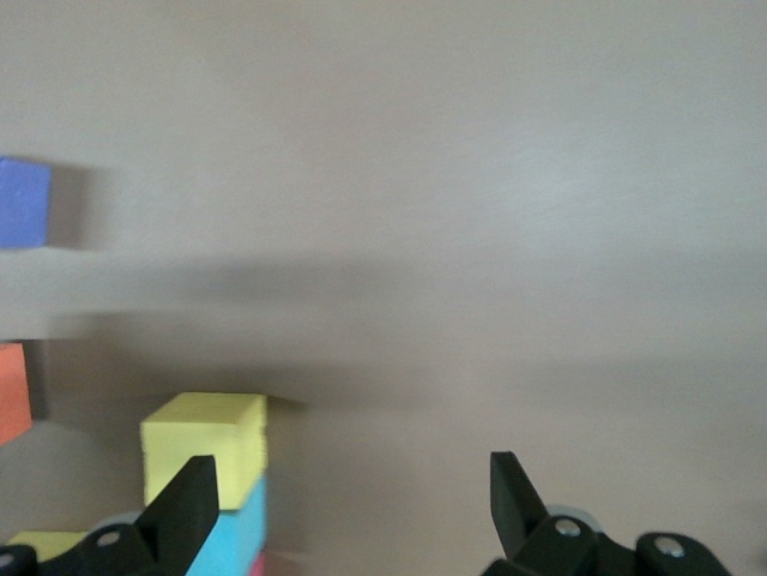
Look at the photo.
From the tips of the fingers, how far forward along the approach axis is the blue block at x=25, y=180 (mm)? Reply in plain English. The forward offset of the blue block at x=25, y=180 from the gripper's fingertips along the tool axis is 168 mm.
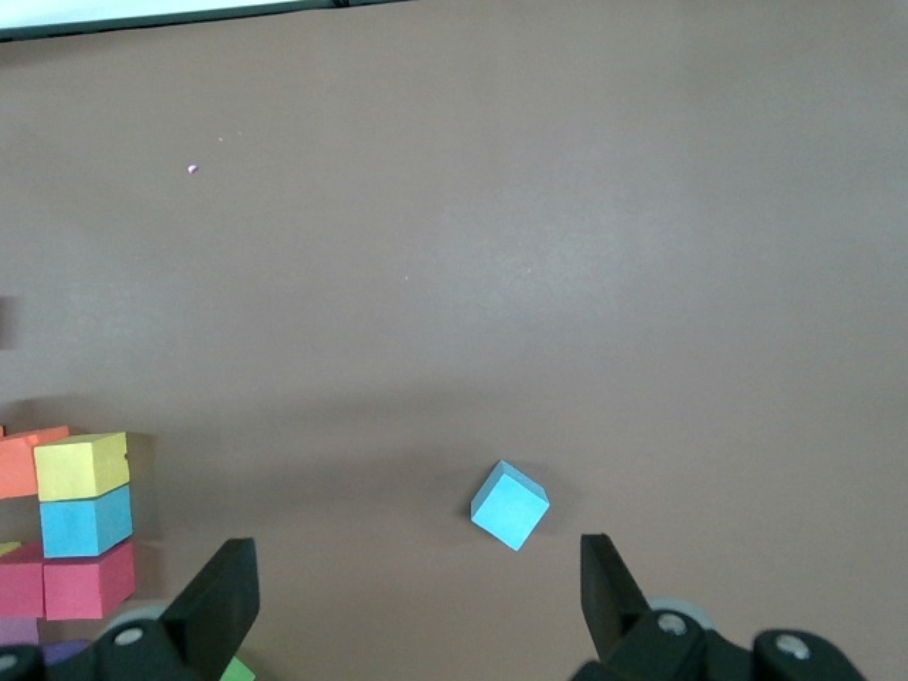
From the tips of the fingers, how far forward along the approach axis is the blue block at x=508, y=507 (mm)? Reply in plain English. The forward offset of the blue block at x=508, y=507 from the gripper's fingertips along the tool axis is 384 mm.
